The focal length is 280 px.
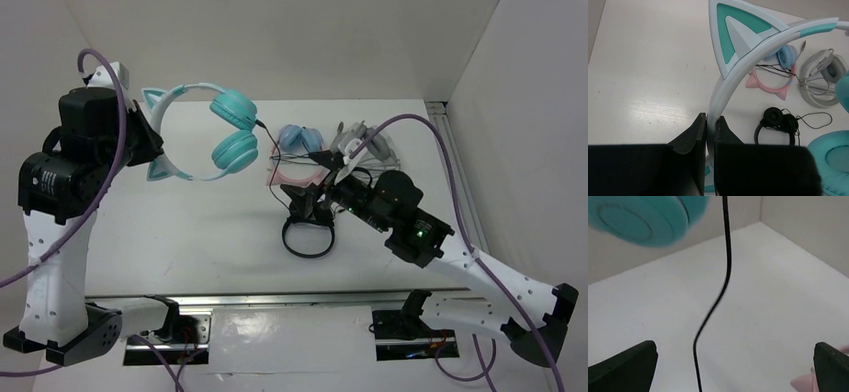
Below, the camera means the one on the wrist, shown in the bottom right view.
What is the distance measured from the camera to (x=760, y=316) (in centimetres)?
64.8

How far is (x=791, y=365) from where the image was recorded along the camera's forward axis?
54.6 centimetres

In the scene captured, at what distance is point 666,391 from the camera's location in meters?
0.519

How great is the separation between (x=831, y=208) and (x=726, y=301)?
0.368m

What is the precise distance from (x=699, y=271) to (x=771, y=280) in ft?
0.667

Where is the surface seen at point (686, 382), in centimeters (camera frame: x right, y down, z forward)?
(-6.2, 17.2, 53.0)

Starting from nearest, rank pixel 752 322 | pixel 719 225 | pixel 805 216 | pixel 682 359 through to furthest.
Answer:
pixel 682 359
pixel 752 322
pixel 805 216
pixel 719 225

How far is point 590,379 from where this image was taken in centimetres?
9.2

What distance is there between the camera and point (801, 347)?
22.71 inches

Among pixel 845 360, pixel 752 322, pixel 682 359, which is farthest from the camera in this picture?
pixel 752 322

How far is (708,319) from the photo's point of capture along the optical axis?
25.33 inches

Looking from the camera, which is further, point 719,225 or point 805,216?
point 719,225

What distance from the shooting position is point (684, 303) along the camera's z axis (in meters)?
0.691

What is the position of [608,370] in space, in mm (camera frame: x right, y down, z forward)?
(-39, 28, 101)

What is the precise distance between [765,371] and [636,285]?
16.11 inches

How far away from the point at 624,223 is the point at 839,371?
14.6cm

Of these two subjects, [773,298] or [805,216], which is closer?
[773,298]

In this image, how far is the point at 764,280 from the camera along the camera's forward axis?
74.4cm

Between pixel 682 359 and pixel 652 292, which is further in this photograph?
pixel 652 292

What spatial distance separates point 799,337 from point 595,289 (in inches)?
20.76

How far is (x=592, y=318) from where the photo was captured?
26.20 inches

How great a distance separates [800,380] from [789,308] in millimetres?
206

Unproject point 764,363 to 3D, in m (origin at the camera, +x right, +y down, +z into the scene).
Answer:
(0.095, 0.143, 0.552)
